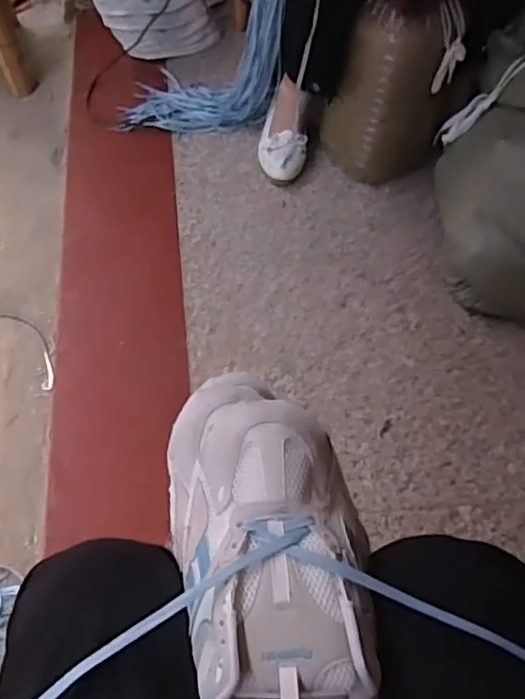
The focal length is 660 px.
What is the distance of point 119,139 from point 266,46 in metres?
0.334

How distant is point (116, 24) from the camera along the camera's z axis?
1411 mm

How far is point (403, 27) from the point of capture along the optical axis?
1.107 meters

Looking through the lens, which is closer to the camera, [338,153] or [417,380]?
[417,380]

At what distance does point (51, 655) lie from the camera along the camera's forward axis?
1.314 feet

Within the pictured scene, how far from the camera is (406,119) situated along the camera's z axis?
48.24 inches

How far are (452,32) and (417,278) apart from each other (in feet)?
1.278

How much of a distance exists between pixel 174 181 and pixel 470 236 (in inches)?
21.91

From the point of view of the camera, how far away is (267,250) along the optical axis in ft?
3.920

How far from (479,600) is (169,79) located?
129.2cm

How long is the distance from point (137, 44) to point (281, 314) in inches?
29.19

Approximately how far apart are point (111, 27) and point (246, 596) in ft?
4.428

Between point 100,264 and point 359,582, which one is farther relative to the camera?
point 100,264

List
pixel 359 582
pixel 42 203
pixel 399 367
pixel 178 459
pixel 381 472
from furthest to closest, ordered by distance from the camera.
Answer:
pixel 42 203 > pixel 399 367 > pixel 381 472 > pixel 178 459 > pixel 359 582

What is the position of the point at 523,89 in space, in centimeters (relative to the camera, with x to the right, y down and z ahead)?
(40.0, -39.9, 108.2)

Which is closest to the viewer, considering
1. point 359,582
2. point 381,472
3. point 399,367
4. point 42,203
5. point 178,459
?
point 359,582

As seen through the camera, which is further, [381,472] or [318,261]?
[318,261]

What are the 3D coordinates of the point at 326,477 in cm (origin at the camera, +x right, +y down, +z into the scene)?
(4.5, 9.2, 47.2)

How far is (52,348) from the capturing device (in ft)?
3.462

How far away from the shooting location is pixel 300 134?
1299 millimetres

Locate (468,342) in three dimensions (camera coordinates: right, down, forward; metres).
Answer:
(0.337, -0.009, 1.119)

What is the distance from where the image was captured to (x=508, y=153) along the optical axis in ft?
3.518

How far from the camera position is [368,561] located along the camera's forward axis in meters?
0.471
